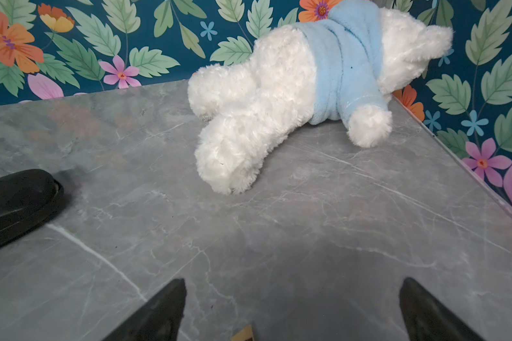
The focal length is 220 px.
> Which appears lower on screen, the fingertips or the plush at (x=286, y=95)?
The fingertips
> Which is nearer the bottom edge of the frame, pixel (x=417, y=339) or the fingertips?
Pixel (x=417, y=339)
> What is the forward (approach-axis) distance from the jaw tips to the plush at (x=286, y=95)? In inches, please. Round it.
About 6 inches
